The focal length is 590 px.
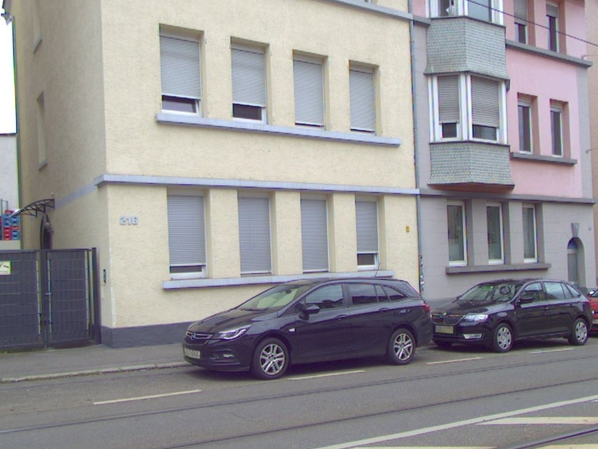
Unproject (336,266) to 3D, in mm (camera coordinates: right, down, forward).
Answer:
(899, 999, 14654)

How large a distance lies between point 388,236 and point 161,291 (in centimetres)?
654

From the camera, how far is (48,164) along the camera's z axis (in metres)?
15.3

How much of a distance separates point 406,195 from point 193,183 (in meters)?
6.30

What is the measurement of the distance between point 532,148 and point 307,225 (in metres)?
9.33

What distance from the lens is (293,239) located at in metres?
14.0

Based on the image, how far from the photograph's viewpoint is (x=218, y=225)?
42.0 feet

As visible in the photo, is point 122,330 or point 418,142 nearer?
point 122,330

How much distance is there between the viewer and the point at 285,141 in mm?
14017

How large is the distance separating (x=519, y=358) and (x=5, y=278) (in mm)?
9538

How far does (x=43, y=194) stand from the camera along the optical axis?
52.4ft

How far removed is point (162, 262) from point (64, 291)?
2.03 meters

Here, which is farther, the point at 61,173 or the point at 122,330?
the point at 61,173

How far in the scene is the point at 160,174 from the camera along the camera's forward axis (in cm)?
1205

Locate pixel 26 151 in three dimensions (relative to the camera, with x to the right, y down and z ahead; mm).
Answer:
(-8399, -2170, 17724)

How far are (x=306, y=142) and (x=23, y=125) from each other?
31.3 feet

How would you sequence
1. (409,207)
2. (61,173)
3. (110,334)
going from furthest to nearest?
1. (409,207)
2. (61,173)
3. (110,334)

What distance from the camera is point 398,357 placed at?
1030cm

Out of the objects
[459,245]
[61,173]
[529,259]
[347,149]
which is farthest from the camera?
[529,259]

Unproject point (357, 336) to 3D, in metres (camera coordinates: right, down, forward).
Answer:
(0.96, 1.78, 9.77)

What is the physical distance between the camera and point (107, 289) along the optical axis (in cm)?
1129

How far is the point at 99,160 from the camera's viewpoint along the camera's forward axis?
11.5 metres
